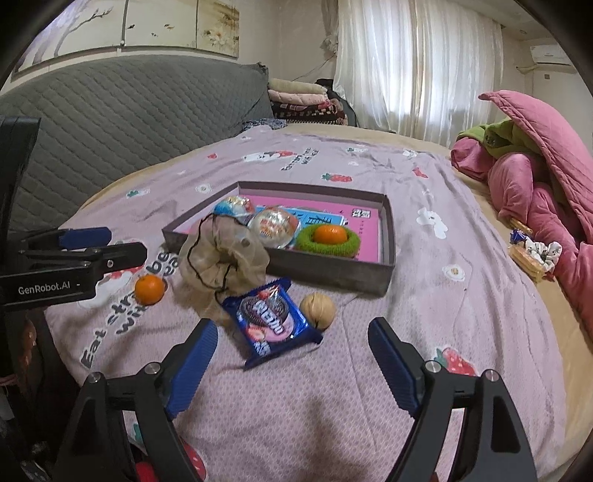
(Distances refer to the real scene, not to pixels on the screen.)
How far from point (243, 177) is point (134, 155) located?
1.803 feet

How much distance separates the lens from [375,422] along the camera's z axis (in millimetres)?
128

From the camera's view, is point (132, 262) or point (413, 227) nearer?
point (132, 262)

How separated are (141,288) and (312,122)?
6.574ft

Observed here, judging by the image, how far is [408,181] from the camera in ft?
1.747

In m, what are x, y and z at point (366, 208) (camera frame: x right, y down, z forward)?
(0.130, -0.092, 0.389)

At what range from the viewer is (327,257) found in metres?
0.222

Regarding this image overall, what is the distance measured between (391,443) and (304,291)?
6.63 inches

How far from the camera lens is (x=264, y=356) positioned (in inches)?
6.61

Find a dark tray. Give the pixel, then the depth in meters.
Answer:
(334, 274), 0.232 meters

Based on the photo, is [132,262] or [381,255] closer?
[132,262]

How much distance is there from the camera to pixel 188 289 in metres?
0.238

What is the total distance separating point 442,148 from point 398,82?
150.3cm

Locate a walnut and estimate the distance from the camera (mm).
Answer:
(318, 305), 192 mm

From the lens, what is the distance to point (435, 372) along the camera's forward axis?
6.4cm

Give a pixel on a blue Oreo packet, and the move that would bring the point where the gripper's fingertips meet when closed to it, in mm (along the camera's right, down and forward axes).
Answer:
(271, 321), offset (-21, 15, 55)

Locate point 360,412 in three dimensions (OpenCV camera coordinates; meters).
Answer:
(0.049, 0.113, 0.136)

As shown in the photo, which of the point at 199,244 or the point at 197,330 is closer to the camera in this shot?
the point at 197,330

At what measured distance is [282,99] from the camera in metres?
1.633

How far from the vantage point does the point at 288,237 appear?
264mm
